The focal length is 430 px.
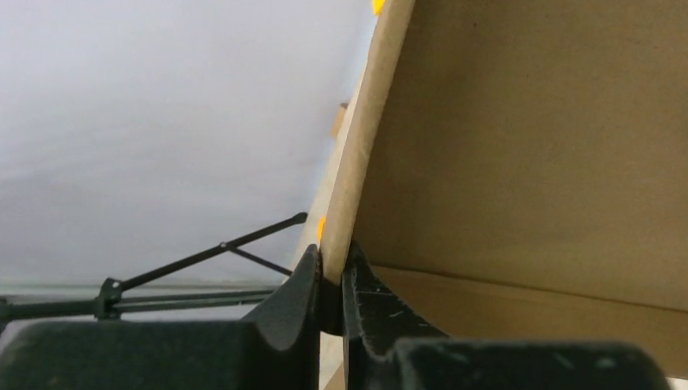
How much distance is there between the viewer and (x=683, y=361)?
0.160 meters

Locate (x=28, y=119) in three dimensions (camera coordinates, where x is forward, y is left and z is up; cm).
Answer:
(50.6, 38.2, 9.1)

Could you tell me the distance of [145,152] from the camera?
1.909 ft

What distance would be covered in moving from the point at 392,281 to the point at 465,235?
0.031 metres

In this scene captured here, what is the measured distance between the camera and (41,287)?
0.658 metres

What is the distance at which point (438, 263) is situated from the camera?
6.32 inches

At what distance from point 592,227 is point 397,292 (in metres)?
0.076

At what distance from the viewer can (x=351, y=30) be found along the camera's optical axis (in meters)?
0.569

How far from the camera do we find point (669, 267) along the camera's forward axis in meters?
0.168

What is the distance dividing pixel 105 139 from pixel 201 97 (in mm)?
136

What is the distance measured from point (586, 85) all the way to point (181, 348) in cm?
14.9

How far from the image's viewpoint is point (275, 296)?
94 mm

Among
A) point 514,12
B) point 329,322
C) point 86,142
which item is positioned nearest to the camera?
point 329,322

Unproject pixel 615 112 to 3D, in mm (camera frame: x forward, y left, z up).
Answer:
(144, -91, 27)

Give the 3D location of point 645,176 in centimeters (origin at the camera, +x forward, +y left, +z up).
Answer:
(15.3, -10.7, 0.6)

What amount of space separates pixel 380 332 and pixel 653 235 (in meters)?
0.141

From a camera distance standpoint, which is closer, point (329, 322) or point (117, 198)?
point (329, 322)

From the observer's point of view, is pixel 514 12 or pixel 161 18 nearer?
pixel 514 12

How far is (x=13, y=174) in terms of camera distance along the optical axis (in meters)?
0.540

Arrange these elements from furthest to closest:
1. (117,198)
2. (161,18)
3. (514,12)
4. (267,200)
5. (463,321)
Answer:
(267,200) → (117,198) → (161,18) → (463,321) → (514,12)

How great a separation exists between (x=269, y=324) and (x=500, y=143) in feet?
0.337

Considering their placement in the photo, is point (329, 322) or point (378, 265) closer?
point (329, 322)

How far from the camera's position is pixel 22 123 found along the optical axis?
0.507 metres
